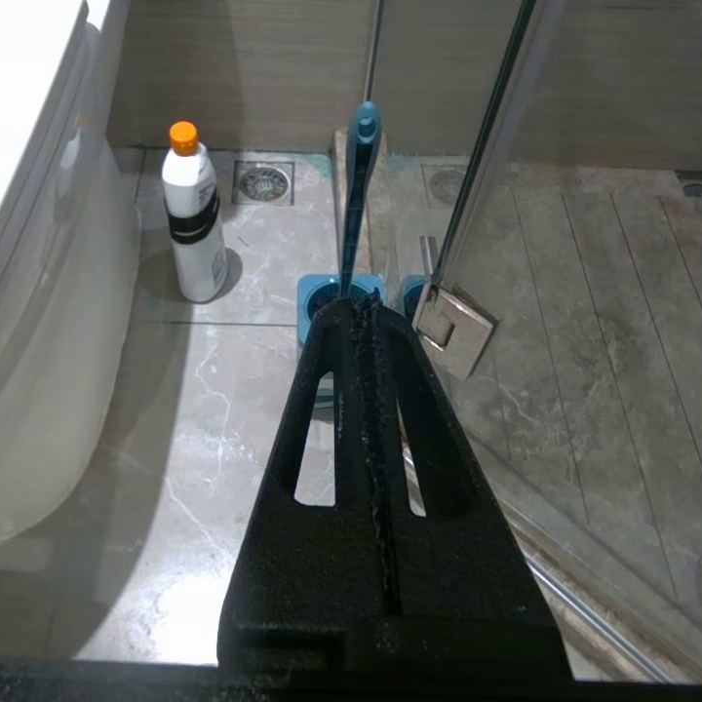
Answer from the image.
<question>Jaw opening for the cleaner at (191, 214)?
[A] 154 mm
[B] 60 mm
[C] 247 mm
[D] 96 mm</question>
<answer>[B]</answer>
